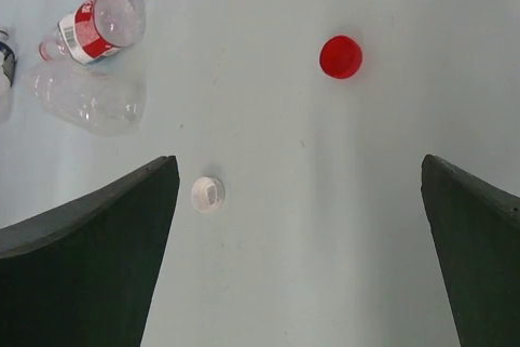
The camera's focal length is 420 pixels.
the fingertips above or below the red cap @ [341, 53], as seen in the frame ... below
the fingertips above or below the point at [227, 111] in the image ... below
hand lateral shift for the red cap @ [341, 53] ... 31 millimetres right
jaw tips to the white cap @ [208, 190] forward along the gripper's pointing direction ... 106 millimetres
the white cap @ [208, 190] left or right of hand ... left
